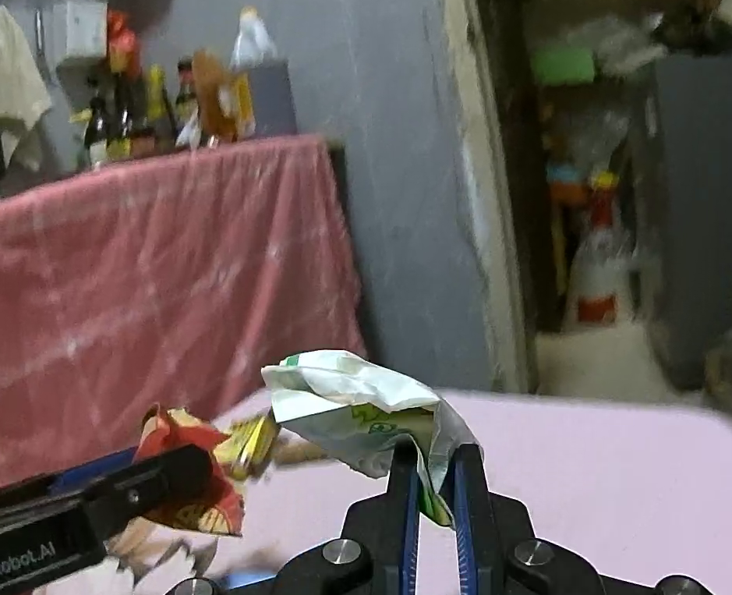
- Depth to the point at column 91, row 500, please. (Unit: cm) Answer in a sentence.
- That's 11.9 centimetres.
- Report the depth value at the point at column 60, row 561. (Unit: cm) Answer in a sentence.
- It's roughly 9.5 centimetres from the lens.
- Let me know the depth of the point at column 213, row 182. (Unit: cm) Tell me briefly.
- Close to 52.7 centimetres.
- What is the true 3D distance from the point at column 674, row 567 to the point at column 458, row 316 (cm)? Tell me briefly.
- ~66.3 centimetres
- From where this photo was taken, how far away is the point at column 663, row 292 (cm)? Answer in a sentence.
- The camera is 104.9 centimetres from the point at column 663, row 292.
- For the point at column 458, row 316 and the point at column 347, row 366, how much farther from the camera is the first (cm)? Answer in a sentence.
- I'd say 70.3 centimetres.
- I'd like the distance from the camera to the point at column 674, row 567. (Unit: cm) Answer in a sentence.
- The point at column 674, row 567 sits about 17.1 centimetres away.
